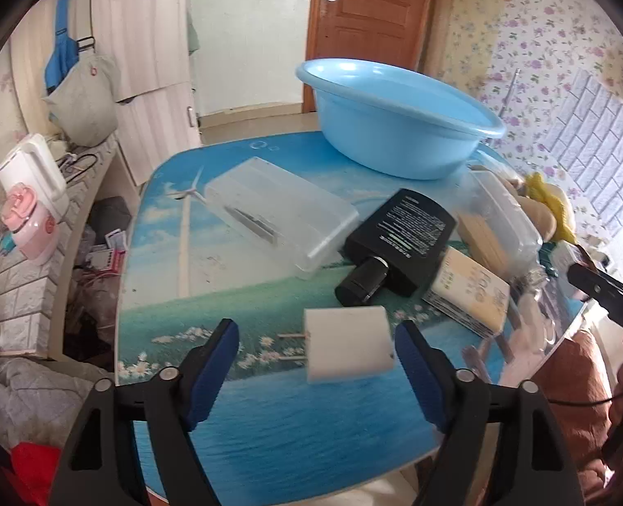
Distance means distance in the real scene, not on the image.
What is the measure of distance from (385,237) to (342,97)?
122 millimetres

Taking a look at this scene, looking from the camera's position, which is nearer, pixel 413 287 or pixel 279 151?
pixel 413 287

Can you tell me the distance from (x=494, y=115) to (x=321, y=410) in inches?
13.78

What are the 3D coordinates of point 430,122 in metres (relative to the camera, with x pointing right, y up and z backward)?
(0.092, 0.102, -0.161)

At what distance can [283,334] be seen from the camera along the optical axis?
14.7 centimetres

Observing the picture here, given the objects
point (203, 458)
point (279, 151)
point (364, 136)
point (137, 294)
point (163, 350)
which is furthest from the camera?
point (279, 151)

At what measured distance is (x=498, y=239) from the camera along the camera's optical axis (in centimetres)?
16.4

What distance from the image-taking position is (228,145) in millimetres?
284

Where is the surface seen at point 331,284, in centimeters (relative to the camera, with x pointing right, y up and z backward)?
(1.3, -2.1, -17.0)

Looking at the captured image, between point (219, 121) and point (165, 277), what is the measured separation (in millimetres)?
1594

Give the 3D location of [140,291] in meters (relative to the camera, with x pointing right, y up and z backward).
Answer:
(-0.128, -0.029, -0.156)

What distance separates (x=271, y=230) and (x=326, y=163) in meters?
0.139

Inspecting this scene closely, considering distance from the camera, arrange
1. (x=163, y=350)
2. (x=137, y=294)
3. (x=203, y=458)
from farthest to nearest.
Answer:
1. (x=137, y=294)
2. (x=163, y=350)
3. (x=203, y=458)

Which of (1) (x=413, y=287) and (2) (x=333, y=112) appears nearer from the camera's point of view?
(1) (x=413, y=287)

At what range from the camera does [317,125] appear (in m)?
1.452

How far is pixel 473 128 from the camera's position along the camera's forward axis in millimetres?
160

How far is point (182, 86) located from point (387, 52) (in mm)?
1431

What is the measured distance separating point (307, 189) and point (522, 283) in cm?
21.6

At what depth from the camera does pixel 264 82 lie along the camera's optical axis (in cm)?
131.4

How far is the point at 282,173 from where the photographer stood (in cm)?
19.7

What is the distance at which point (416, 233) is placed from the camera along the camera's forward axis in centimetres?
17.2

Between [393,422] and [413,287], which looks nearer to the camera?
[393,422]

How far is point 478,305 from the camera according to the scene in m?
0.138
